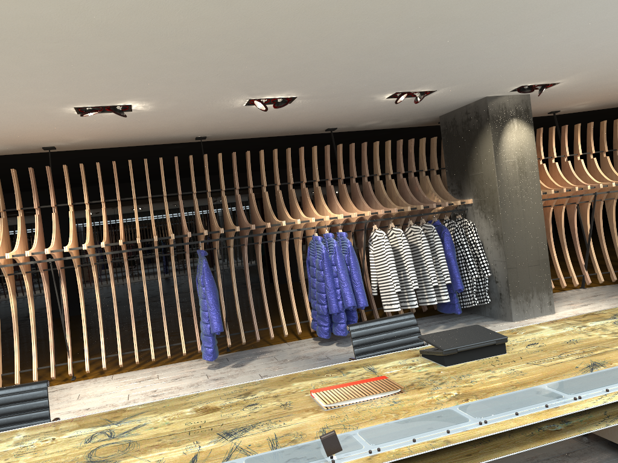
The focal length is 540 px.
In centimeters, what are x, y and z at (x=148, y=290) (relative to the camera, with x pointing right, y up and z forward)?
(-392, -168, 1309)

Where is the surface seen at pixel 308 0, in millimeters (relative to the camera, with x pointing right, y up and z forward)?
(-2, 1265, 3055)

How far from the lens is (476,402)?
6.79 ft

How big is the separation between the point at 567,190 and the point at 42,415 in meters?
7.07

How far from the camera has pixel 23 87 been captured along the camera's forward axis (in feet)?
13.2

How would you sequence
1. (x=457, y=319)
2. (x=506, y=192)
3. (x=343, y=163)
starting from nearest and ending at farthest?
(x=506, y=192) → (x=457, y=319) → (x=343, y=163)

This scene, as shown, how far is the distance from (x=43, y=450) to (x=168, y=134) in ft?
16.2

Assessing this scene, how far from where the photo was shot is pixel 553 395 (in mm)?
2047

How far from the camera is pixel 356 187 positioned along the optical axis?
7.35 m

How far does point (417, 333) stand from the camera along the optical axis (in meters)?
3.42

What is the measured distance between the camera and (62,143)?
6.33 m

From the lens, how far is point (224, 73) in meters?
4.27

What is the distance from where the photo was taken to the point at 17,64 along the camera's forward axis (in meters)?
3.53

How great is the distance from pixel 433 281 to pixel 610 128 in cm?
938

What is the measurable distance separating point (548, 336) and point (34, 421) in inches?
108

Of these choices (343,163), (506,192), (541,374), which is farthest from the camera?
(343,163)

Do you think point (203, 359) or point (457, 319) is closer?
point (203, 359)

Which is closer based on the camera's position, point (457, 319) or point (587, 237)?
point (457, 319)

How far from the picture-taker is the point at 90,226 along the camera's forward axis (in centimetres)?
634

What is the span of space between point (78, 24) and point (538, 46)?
11.9 ft

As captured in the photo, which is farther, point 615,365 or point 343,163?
point 343,163

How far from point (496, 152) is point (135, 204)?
445cm

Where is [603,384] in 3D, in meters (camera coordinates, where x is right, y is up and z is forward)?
(1.15, -0.64, 2.10)
